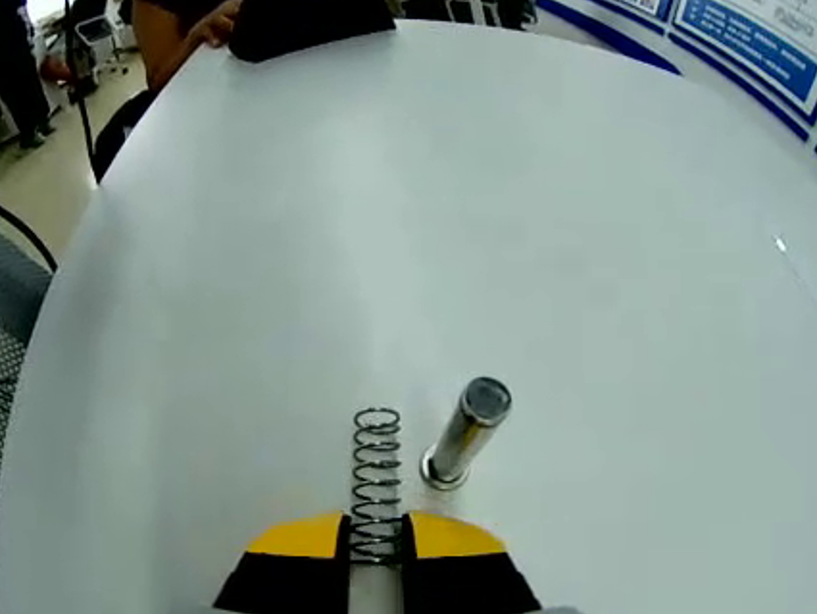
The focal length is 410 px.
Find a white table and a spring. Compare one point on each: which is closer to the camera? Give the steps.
White table: pixel (621, 233), depth ≈ 21.2 cm
Spring: pixel (371, 486), depth ≈ 12.9 cm
Compare the depths: 12.9 < 21.2
Closer: spring
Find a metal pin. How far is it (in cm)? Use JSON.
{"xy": [466, 432], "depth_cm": 8.7}
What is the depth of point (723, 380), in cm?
15.3
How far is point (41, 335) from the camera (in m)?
0.16
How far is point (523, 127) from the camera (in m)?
0.28
